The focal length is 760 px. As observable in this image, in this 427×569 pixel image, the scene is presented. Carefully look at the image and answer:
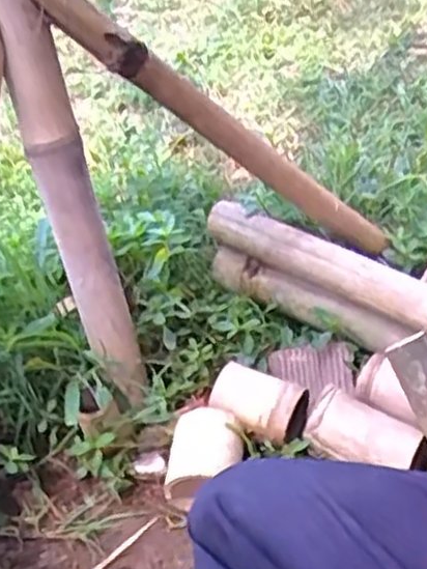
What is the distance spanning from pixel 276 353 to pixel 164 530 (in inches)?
10.44

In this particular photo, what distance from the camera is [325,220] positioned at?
3.287ft

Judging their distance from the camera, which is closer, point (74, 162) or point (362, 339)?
point (74, 162)

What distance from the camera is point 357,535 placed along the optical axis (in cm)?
47.9

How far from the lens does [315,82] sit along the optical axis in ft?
5.020

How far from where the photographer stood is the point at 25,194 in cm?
127.5

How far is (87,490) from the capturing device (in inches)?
35.13

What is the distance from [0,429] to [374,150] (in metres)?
0.751

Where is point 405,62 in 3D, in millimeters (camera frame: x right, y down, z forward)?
(400, -459, 1579)

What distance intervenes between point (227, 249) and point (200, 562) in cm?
56.4

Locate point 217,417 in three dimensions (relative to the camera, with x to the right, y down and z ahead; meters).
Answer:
(0.004, 0.153, 0.863)

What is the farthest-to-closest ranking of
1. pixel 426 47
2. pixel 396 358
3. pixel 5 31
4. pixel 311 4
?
1. pixel 311 4
2. pixel 426 47
3. pixel 396 358
4. pixel 5 31

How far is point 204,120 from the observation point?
82.6 cm

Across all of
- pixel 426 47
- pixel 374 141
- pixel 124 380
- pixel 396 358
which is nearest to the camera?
pixel 396 358

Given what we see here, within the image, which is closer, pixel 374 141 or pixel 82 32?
pixel 82 32

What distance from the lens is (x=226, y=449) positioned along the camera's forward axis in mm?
843

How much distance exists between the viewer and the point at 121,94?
5.210ft

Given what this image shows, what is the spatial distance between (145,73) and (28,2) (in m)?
0.121

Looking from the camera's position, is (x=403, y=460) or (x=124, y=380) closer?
(x=403, y=460)

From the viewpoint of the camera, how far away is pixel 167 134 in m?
1.409

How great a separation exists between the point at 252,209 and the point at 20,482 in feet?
1.461

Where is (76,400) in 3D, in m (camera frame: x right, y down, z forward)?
(-0.153, 0.131, 0.851)

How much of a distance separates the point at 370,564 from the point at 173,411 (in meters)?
0.496
